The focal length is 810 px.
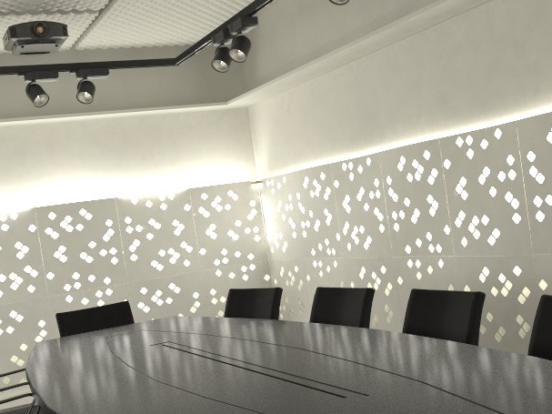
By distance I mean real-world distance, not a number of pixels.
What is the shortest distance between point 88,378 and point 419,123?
2.64m

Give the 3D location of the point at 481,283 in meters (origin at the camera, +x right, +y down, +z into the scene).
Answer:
(1.08, 0.40, 4.24)

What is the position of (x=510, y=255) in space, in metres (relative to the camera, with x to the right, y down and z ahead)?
(1.17, 0.24, 4.02)

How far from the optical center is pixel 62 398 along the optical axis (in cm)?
250

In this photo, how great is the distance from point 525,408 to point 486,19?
282 cm

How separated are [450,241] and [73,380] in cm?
240

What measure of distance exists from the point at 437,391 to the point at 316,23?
4023 mm

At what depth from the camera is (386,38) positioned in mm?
4642

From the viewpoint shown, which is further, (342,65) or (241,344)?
(342,65)

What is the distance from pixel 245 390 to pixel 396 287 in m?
2.86

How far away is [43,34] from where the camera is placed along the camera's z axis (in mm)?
4555

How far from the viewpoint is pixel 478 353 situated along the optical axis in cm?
231

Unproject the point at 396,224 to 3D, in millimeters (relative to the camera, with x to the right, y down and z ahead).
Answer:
(746, 109, 5026)

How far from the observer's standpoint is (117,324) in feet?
14.7

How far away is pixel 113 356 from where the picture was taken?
10.5 ft

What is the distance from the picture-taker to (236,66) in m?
6.72

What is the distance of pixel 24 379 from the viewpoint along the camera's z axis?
5810mm

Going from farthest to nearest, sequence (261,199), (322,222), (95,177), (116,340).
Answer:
(261,199)
(95,177)
(322,222)
(116,340)

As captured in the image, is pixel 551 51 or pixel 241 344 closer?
pixel 241 344

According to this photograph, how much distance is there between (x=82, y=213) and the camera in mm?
6080

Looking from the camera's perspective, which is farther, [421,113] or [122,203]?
[122,203]

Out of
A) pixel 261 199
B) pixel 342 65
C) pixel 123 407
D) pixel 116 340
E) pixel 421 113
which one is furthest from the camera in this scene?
pixel 261 199

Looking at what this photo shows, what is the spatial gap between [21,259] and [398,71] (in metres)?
2.94
